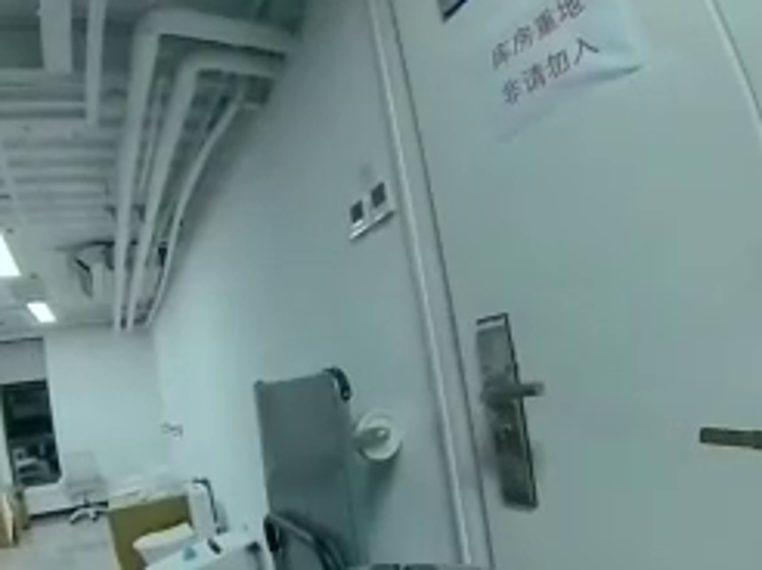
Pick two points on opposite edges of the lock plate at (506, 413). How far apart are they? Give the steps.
True size ~ 33.9 cm
Edge pixels: (501, 314), (525, 511)
Apparent size = sqrt((525 - 501)**2 + (511 - 314)**2) = 198 px
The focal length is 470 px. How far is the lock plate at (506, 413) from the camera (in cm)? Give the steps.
Depth = focal length * true size / apparent size = 470 * 33.9 / 198 = 80.5 cm
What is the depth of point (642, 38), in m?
0.505
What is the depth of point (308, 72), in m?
1.332
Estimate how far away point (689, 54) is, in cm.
46.2
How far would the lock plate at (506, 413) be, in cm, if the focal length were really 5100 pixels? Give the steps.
Depth = focal length * true size / apparent size = 5100 * 33.9 / 198 = 873.2 cm
